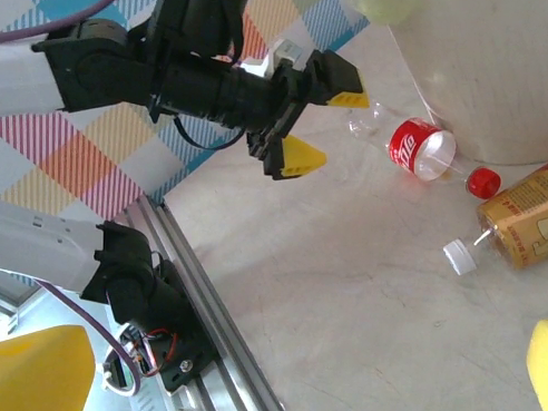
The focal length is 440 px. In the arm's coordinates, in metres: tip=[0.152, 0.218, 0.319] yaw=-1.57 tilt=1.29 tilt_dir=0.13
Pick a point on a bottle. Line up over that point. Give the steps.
Bottle: pixel (417, 145)
Going straight down, the gripper lands: below the picture
Gap right in the picture ≈ 0.021 m
Gap up in the picture ≈ 0.331 m
Picture right, in the arm's axes = (cos(yaw), sin(yaw)) = (cos(-1.57), sin(-1.57)) = (0.001, -1.000)
Picture up, in the arm's axes = (-sin(yaw), cos(yaw)) = (1.000, 0.001)
Move = gap right × picture right + gap up × picture up = 0.021 × (0.001, -1.000) + 0.331 × (1.000, 0.001) = (0.331, -0.021) m
New position = tip + move = (0.152, 0.218) + (0.331, -0.021) = (0.483, 0.197) m
Length of the move = √(0.331² + (-0.021)²) = 0.332 m
Already lined up (within 0.02 m)? 0.332 ≥ 0.02, so no
